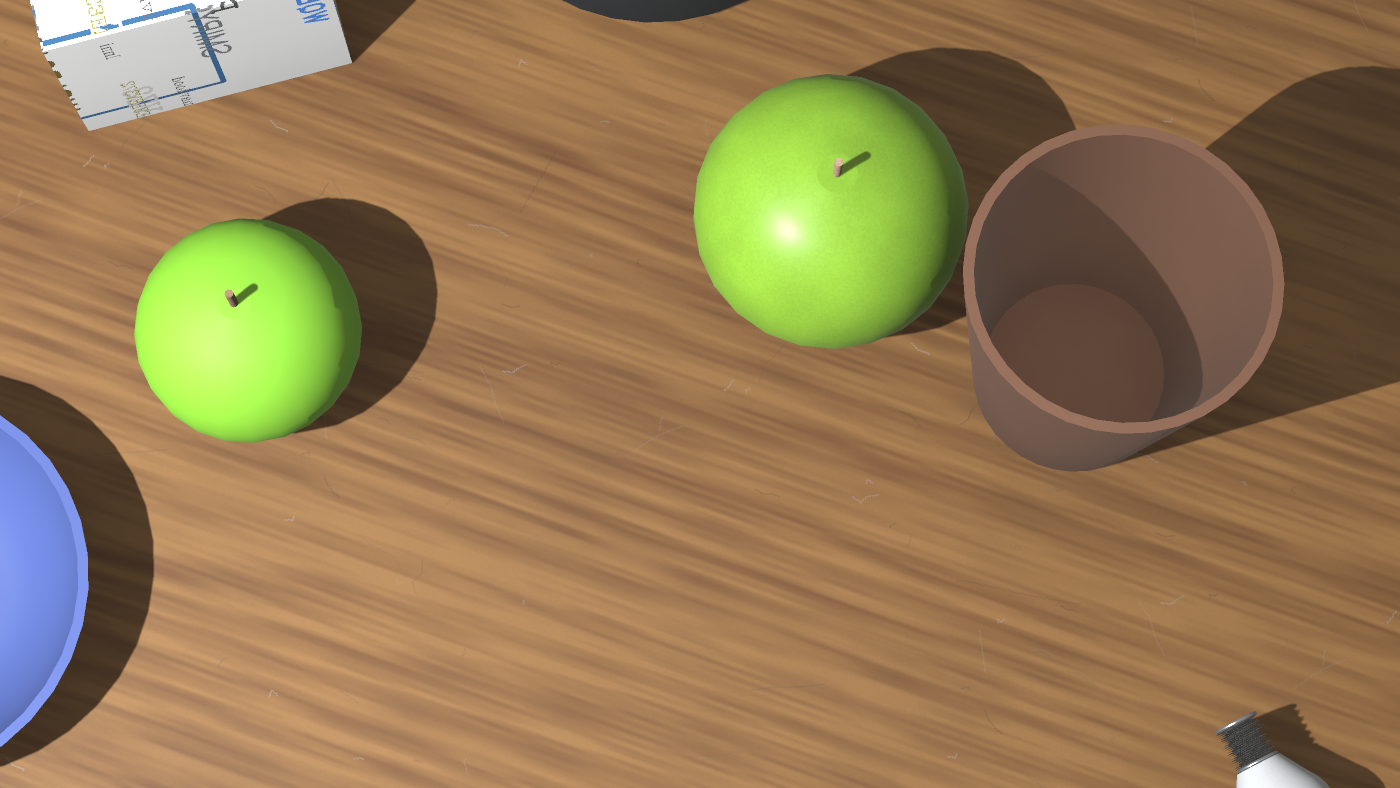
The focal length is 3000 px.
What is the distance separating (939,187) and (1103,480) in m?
0.111

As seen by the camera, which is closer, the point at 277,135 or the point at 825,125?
the point at 825,125

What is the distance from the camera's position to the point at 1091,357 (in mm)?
918

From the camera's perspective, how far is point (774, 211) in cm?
85.8

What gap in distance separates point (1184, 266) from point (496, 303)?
0.689 ft

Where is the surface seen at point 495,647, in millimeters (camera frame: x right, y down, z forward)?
(-61, 76, 899)

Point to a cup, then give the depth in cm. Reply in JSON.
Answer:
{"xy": [1115, 293], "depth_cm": 92.1}

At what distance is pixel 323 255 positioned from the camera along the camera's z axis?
88.1 cm

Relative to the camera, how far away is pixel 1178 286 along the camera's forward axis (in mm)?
887

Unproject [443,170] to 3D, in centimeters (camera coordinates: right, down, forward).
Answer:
(-8.0, -7.0, 93.4)

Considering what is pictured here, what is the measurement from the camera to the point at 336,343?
873 mm

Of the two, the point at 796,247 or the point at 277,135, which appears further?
the point at 277,135

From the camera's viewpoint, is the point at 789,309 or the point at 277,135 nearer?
the point at 789,309

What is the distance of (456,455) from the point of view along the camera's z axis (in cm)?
91.3

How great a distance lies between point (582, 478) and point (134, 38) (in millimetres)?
187

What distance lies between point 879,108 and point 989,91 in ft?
0.277

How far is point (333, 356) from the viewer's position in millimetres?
873

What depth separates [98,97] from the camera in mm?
911
